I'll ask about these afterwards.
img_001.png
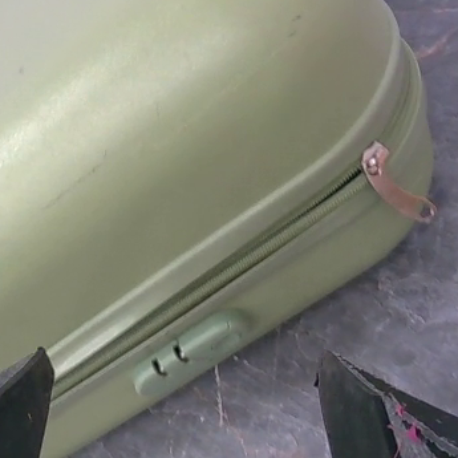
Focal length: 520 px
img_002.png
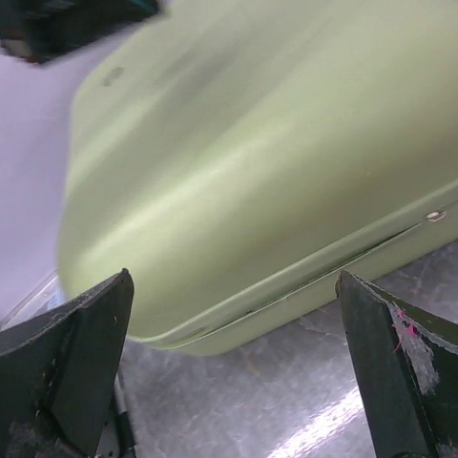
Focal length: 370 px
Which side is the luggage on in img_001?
left
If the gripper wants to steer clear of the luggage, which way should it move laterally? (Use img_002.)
left
